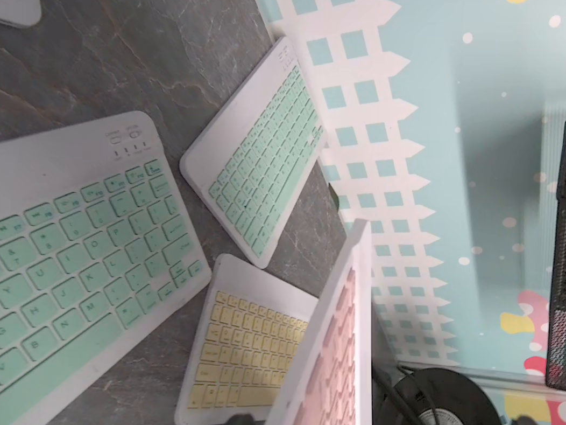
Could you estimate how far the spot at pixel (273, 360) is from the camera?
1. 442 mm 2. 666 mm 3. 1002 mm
1
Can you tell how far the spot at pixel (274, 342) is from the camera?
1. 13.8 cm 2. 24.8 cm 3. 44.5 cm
3
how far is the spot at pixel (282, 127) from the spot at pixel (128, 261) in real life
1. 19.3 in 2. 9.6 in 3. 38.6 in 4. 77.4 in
2
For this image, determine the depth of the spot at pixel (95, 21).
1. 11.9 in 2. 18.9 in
1
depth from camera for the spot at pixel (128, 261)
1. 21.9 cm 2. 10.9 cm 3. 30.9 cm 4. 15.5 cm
3
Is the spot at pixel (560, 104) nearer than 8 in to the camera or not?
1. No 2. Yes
1
